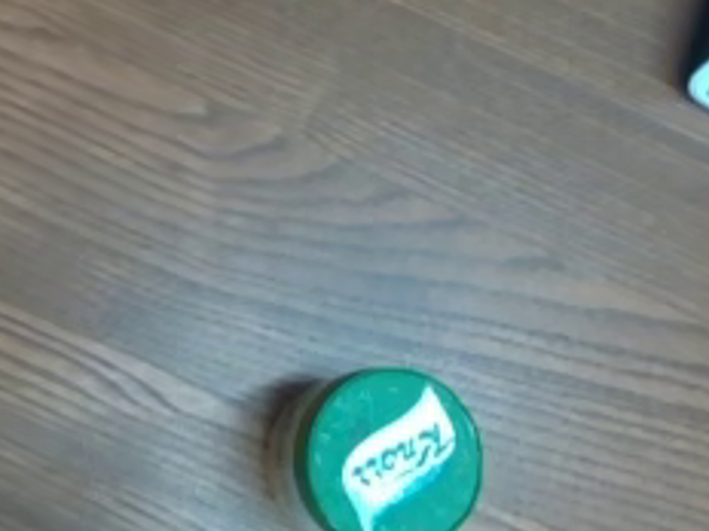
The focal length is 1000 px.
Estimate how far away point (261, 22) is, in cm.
48.2
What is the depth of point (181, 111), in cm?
46.1
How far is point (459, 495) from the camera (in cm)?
35.4
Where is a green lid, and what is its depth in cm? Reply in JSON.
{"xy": [386, 434], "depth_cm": 35.4}
